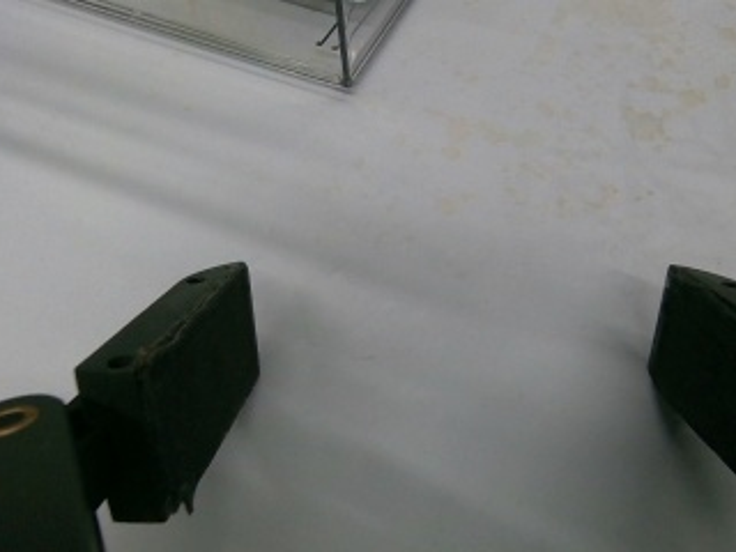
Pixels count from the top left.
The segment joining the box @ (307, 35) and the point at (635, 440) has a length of 0.137 m.
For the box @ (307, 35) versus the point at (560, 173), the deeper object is the box @ (307, 35).
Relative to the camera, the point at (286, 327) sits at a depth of 0.107 m.
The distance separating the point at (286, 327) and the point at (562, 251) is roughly 0.064 m.
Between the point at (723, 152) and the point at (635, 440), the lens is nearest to the point at (635, 440).
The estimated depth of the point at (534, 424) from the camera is 0.094 m.
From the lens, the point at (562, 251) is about 0.111 m away.
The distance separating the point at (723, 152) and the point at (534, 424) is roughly 0.089 m.
